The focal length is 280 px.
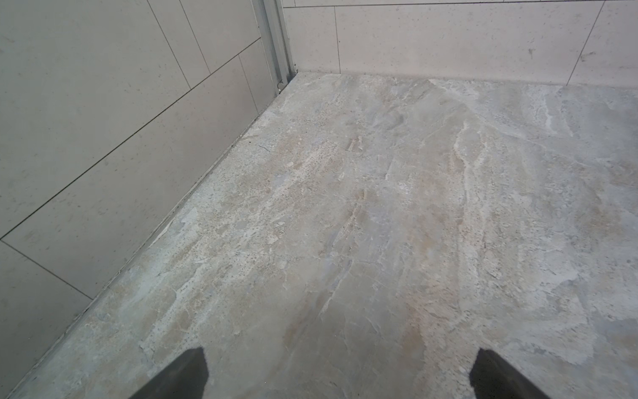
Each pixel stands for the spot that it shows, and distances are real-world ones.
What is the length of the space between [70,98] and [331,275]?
0.24m

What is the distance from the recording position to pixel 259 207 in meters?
0.27

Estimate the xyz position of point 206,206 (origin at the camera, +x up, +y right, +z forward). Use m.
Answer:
(-0.006, -0.104, 0.281)

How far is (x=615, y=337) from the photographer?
0.475 feet

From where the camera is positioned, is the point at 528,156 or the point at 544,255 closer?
the point at 544,255

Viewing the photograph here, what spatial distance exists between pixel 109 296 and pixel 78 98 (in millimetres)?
147

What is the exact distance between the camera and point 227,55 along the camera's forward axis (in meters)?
0.36

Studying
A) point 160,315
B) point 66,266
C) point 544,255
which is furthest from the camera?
point 66,266

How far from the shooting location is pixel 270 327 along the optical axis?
191mm

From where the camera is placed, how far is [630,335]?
0.14m

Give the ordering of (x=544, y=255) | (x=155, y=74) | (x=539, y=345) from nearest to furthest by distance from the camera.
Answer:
(x=539, y=345), (x=544, y=255), (x=155, y=74)

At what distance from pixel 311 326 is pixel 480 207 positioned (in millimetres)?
151

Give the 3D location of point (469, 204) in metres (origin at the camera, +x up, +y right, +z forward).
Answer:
(-0.004, 0.121, 0.217)

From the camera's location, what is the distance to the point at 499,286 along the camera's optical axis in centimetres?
17.3

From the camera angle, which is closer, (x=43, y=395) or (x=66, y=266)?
(x=43, y=395)

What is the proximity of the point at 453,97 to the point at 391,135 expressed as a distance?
0.10 meters

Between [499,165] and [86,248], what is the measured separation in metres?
0.36

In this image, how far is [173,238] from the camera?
0.857ft

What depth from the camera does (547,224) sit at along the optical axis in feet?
0.63

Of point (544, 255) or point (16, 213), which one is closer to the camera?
point (544, 255)

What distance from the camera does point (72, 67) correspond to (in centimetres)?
23.4

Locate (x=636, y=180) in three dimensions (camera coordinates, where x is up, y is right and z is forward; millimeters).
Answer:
(14, 253, 201)

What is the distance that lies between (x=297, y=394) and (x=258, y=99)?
0.35 m
